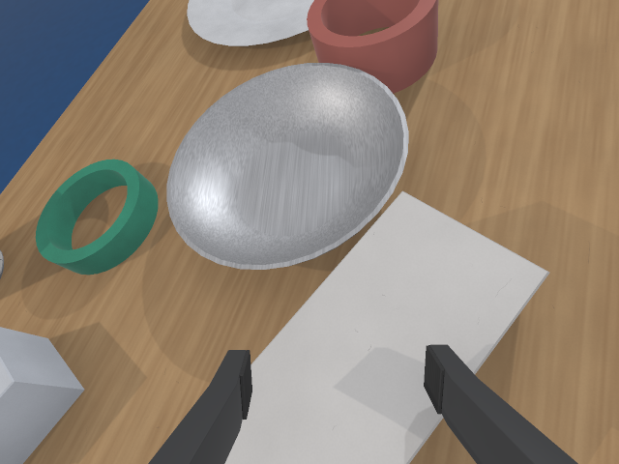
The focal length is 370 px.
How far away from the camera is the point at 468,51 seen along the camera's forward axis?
0.961 feet

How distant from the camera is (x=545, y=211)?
0.218 metres

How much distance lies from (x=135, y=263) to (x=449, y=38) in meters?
0.314

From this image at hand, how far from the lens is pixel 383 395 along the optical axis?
14.4 centimetres

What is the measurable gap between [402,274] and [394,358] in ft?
0.119

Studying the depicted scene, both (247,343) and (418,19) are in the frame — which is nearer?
(247,343)

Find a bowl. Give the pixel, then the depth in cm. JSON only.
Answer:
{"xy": [287, 166], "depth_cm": 28.6}

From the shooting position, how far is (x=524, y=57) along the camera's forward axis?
0.901 ft

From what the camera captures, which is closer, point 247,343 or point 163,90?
point 247,343

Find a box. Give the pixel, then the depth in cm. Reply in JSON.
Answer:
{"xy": [378, 340], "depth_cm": 15.4}

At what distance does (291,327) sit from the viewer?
0.167m

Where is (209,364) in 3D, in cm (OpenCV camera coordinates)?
(-6.3, 8.4, 23.3)

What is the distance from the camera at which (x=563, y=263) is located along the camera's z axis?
20.2cm

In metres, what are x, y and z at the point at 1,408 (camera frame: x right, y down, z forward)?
(-0.175, 0.100, 0.209)

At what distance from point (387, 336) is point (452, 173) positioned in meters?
0.140

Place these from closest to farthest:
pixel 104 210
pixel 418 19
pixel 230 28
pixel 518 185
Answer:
pixel 518 185
pixel 418 19
pixel 104 210
pixel 230 28

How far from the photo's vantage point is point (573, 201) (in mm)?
216

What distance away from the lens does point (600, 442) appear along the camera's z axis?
0.539 feet

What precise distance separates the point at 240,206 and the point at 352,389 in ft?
0.562
